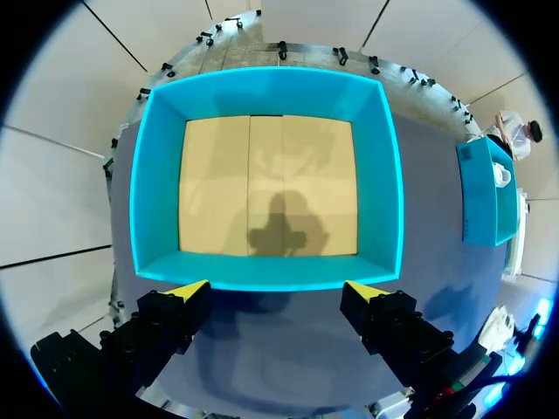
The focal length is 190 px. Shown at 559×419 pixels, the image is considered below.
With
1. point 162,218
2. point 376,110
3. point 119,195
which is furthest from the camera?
point 119,195

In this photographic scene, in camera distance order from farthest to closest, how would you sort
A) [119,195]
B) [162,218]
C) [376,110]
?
[119,195] > [162,218] > [376,110]

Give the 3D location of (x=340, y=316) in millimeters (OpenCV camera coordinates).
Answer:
(136, 225, 344)

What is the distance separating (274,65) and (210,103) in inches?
46.11

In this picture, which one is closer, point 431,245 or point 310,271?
point 310,271

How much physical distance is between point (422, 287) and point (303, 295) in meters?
0.330

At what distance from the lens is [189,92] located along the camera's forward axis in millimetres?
239

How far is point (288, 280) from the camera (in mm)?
217

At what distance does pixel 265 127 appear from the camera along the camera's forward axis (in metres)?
0.337

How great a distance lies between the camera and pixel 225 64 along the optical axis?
102.6 cm

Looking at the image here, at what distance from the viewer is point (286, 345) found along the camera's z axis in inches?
13.51

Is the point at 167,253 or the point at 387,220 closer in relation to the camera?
the point at 387,220

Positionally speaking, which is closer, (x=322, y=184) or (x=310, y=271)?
(x=310, y=271)

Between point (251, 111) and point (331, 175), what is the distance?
0.200 meters

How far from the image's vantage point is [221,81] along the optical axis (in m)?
0.227

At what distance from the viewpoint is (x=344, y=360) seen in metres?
0.344

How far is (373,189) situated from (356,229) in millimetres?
95

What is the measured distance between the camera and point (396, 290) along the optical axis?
1.133 feet

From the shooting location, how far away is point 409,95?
110.5 centimetres

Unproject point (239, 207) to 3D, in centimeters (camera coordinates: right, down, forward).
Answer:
(-7.1, -1.2, 33.8)

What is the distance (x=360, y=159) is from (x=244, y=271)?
28.2 cm

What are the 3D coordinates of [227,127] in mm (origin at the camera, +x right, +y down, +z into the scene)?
(-102, -174, 336)

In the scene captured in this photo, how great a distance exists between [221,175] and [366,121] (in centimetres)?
28.7
